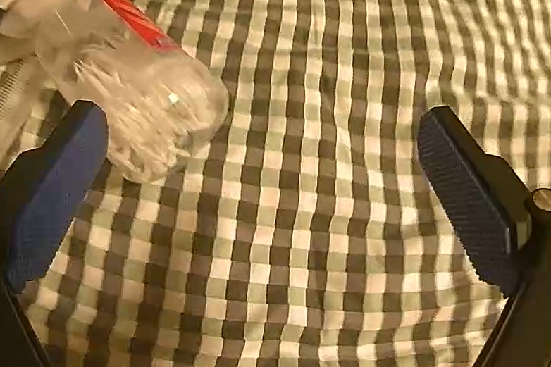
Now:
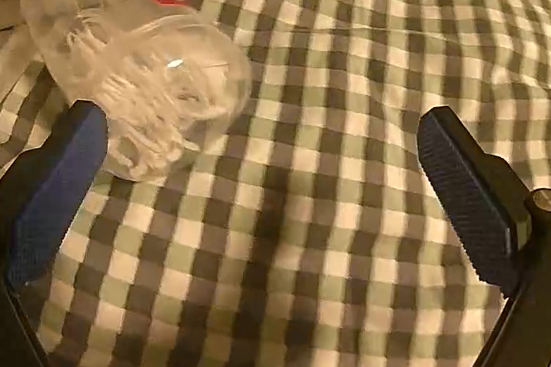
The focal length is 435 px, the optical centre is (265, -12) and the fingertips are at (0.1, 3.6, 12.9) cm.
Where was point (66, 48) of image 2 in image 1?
[74, 76]
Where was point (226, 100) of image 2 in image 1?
[209, 116]
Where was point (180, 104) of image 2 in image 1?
[173, 121]
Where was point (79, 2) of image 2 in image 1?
[81, 37]
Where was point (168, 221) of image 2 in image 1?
[170, 213]
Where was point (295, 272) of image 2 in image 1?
[270, 247]
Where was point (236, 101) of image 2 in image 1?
[216, 116]
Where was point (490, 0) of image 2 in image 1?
[427, 19]
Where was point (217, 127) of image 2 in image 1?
[202, 138]
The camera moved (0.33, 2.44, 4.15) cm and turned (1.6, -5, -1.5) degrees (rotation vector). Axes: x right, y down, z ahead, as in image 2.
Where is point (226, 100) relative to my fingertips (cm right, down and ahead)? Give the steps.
In image 1: (209, 116)
Lens distortion: too large to triangulate
Estimated depth ≈ 15.0 cm
Right of the camera = (x - centre x) × depth / focal length = (226 - 265) × 15.0 / 435 = -1.3 cm
Down from the camera = (y - centre y) × depth / focal length = (100 - (-12)) × 15.0 / 435 = 3.9 cm
From the fingertips = (right, down, depth) - fingertips = (-1.3, 3.9, 15.0) - (0.1, 3.6, 12.9) = (-1.4, 0.3, 2.1) cm
Would closing now pinch that exact spot? no
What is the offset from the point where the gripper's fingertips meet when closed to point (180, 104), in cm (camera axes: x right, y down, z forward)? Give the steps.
In image 1: (173, 121)
Lens distortion: too large to triangulate
Estimated depth ≈ 14.0 cm
Right of the camera ≈ -2.9 cm
Down from the camera ≈ 3.9 cm
From the fingertips = (right, down, depth) - fingertips = (-2.9, 3.9, 14.0) - (0.1, 3.6, 12.9) = (-3.0, 0.3, 1.1) cm
Would closing now pinch that exact spot? maybe
